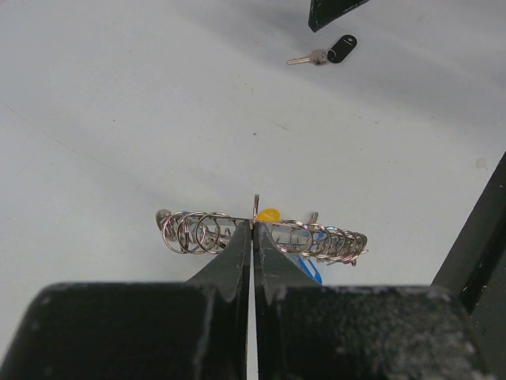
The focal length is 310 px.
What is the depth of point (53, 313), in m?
0.03
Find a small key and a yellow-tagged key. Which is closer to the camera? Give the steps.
Small key: pixel (317, 57), depth ~ 39.3 cm
Yellow-tagged key: pixel (271, 214), depth ~ 33.8 cm
Compare the depths: 33.8 < 39.3
Closer to the camera: yellow-tagged key
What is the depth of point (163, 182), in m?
0.36
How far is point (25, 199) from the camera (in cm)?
36.5
